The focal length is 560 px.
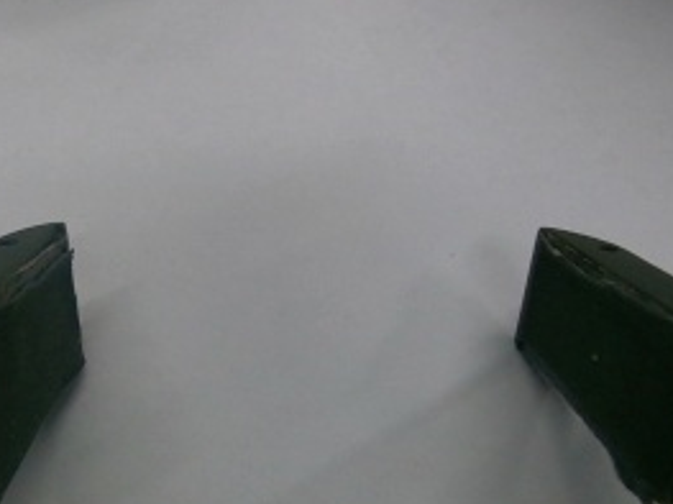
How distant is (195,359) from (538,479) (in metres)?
0.06

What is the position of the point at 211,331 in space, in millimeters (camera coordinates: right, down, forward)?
(-24, 15, 102)

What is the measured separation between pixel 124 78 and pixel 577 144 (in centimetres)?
11.5

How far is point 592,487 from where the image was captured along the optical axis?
3.78 inches

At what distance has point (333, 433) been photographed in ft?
0.31

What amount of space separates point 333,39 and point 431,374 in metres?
0.10

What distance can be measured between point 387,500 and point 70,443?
0.174 ft

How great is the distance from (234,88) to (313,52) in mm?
26

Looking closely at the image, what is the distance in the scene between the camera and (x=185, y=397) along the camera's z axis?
0.308ft

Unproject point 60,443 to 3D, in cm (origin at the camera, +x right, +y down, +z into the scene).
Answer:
(-4.6, 3.2, 8.6)

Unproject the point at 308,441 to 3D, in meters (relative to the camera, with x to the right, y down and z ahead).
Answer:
(-0.005, 0.032, 0.093)

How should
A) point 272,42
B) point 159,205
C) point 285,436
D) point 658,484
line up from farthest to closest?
point 272,42 > point 159,205 > point 285,436 > point 658,484

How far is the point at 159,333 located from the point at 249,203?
3.6 cm

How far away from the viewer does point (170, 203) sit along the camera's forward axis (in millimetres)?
118

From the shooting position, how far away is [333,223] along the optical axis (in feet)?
0.40

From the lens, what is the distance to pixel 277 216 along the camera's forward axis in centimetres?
12.0

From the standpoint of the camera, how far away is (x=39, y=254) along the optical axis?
7.5 cm

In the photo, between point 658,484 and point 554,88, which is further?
point 554,88

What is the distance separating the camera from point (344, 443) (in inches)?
3.68

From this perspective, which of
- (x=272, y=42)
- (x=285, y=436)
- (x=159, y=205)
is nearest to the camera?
(x=285, y=436)

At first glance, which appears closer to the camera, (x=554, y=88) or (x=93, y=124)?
(x=93, y=124)

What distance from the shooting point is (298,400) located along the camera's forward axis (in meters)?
0.10

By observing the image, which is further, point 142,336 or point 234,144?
point 234,144
